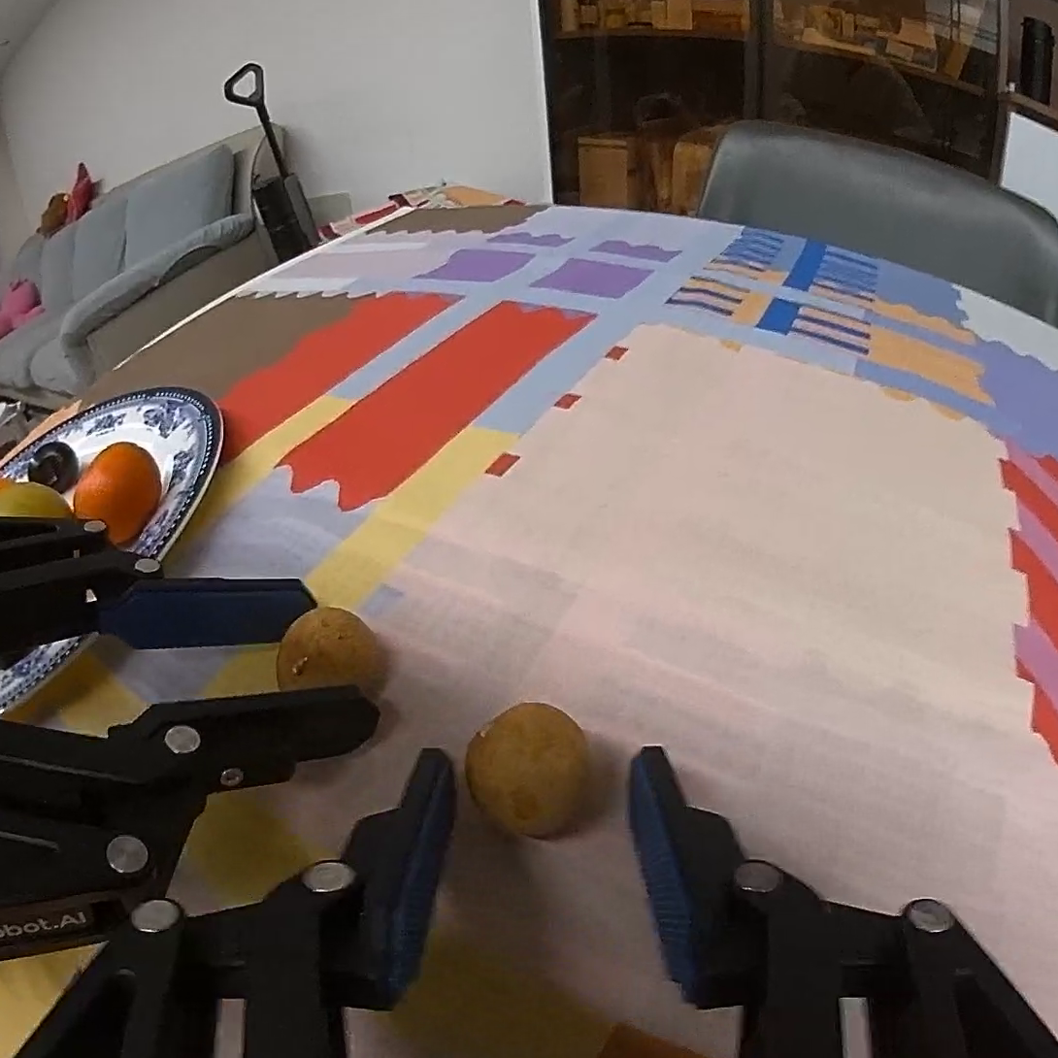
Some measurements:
Input: I'm wondering whether the small brown fruit at (529, 760) is less wide than 4 cm.
[1] Yes
[2] No
Output: 1
Input: Depth estimate for the small brown fruit at (529, 760), please.
[1] 20.2 cm
[2] 10.7 cm
Output: 2
Input: Range to the blue-and-white plate at (173, 423)?
[1] 24.0 cm
[2] 6.6 cm
[3] 3.5 cm
[4] 12.6 cm
Output: 1
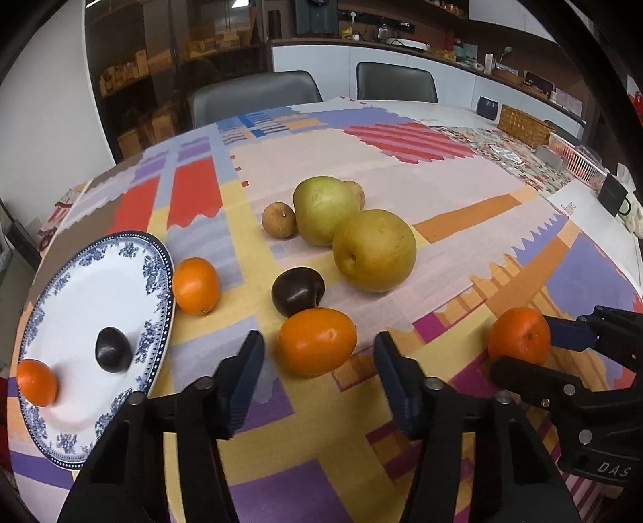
Input: I'm wondering whether the orange at (316, 340) is less wide than 6.5 cm.
[1] Yes
[2] No
Output: 1
Input: Depth estimate for the blue-and-white plate at (117, 284), please.
[1] 15.4 cm
[2] 32.1 cm
Output: 1
Input: Range to the orange at (316, 340)?
[1] 28.4 cm
[2] 17.1 cm
[3] 47.3 cm
[4] 10.3 cm
Output: 4
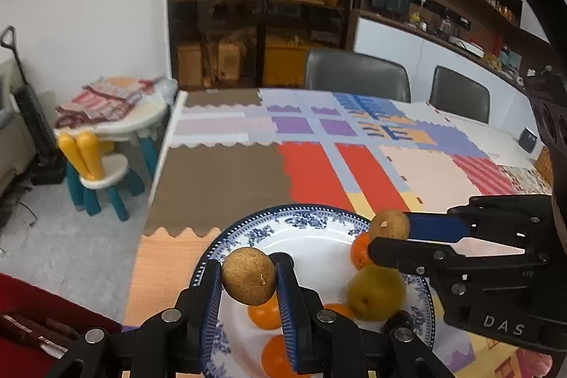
Input: I'm wondering whether the brown round fruit at (247, 270) is less wide than 1.2 cm.
[1] Yes
[2] No
Output: 2
Input: Depth estimate for the blue-and-white plate at (317, 234), please.
[1] 72.5 cm
[2] 24.9 cm
[3] 42.5 cm
Output: 2
Input: Range to the brown round fruit at (247, 270)?
[1] 49.8 cm
[2] 23.5 cm
[3] 11.0 cm
Output: 3
